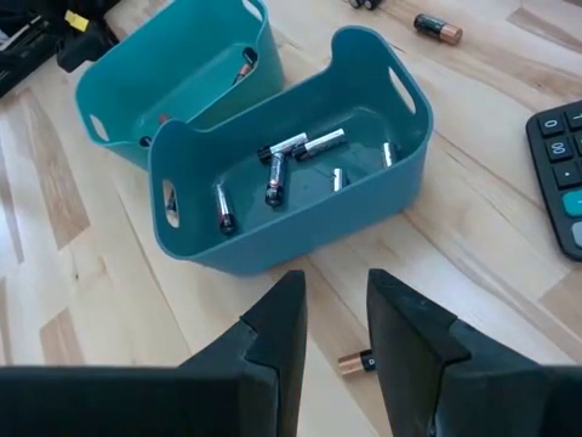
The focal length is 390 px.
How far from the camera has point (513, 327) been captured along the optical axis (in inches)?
9.55

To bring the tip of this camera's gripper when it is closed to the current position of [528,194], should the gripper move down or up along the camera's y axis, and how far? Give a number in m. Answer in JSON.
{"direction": "up", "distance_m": 0.037}

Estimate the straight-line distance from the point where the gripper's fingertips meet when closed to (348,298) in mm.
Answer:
187

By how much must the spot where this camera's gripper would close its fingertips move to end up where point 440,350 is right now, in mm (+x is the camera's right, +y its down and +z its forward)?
(13, 2, -45)

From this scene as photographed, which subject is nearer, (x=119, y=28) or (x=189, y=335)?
(x=189, y=335)

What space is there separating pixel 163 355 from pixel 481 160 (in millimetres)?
298

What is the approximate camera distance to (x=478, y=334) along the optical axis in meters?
0.070

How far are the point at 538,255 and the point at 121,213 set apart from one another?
0.383m

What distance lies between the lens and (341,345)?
0.275 meters

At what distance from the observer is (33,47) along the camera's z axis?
0.649 metres

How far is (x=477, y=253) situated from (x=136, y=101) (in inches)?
15.75

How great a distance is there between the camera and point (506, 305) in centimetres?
25.0

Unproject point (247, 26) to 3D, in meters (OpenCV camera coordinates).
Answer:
(-0.048, -0.216, 0.443)

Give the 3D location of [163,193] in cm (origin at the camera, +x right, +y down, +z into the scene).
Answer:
(-10.0, -1.9, 30.8)

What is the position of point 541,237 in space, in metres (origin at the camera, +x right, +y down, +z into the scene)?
(0.168, 0.013, 0.260)

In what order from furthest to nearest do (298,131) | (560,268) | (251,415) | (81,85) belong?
1. (81,85)
2. (298,131)
3. (560,268)
4. (251,415)

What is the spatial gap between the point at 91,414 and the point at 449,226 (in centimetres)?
28.4

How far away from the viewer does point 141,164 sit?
393mm

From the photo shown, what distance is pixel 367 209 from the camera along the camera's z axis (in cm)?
27.4

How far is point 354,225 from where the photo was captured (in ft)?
0.957

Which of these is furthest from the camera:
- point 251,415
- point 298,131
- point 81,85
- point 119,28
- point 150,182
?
point 119,28

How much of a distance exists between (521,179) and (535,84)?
3.54 inches

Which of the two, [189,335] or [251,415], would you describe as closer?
[251,415]

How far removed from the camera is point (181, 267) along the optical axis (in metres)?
0.360

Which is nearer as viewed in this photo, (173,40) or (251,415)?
(251,415)

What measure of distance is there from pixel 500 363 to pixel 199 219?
307mm

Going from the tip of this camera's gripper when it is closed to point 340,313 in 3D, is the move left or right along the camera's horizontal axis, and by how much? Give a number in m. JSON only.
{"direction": "right", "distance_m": 0.024}
